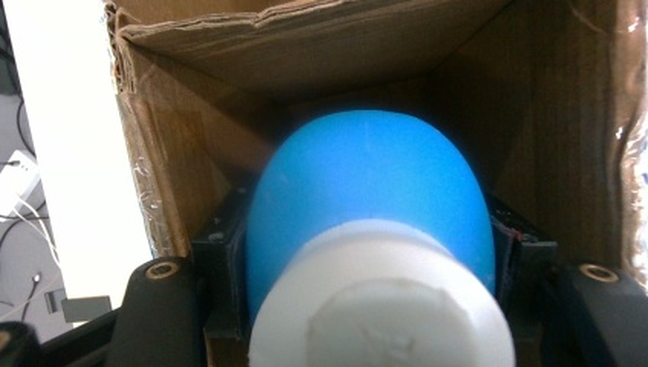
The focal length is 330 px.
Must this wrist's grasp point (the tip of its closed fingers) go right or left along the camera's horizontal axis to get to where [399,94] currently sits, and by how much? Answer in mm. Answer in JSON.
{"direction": "right", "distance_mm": 40}

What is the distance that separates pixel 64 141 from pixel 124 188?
0.06 meters

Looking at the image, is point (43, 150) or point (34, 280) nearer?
point (43, 150)

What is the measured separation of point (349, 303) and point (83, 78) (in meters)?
0.30

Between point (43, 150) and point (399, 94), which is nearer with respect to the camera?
point (399, 94)

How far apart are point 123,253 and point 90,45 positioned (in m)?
0.17

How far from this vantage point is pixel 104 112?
26.1cm

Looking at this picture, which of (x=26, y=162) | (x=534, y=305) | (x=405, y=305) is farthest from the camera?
(x=26, y=162)

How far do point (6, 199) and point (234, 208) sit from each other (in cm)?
132.8

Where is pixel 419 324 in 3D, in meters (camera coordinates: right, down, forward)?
(0.014, 0.021, 0.048)

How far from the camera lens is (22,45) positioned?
0.26 meters

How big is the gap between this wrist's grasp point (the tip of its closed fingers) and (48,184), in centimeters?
28.9

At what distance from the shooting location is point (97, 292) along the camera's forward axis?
283 millimetres

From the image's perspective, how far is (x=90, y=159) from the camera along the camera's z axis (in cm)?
26.8

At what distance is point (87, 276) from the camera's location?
0.28m

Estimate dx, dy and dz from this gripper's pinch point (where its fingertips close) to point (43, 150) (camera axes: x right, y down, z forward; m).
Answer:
(-0.240, -0.035, 0.157)

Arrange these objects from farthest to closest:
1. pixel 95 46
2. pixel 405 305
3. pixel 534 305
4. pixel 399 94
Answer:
pixel 95 46 > pixel 399 94 > pixel 534 305 > pixel 405 305

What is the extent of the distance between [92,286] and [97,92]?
16.3cm

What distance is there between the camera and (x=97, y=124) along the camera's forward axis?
0.863 feet

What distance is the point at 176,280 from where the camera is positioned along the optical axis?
0.211ft

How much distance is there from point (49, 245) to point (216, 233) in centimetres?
127.5

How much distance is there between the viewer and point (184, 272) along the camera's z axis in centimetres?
6.7

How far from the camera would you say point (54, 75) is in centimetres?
26.2

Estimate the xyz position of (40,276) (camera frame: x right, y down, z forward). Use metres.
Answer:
(-0.896, 0.291, 1.041)

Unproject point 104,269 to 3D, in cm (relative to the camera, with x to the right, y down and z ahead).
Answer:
(-18.6, 7.3, 28.0)

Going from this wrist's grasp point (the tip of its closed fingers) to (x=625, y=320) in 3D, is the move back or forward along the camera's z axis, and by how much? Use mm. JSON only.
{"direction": "back", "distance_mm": 60}

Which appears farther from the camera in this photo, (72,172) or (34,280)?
(34,280)
